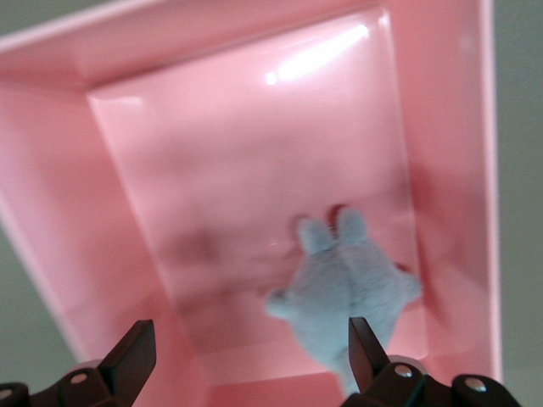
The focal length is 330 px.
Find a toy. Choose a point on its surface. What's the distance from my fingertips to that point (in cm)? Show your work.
Where the fingertips would meet: at (251, 324), depth: about 16.4 cm
Toy: at (344, 292), depth: about 22.8 cm
Ahead = object depth - fingertip depth = 22.8 - 16.4 = 6.4 cm
Right of the fingertips: about 6.0 cm
Down from the fingertips: about 0.2 cm
Total distance = sqrt(ahead^2 + right^2 + down^2) = sqrt(6.4^2 + 6.0^2 + 0.2^2) = 8.8 cm
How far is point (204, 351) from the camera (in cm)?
32.2
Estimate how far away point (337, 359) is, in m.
0.232
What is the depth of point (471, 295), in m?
0.190
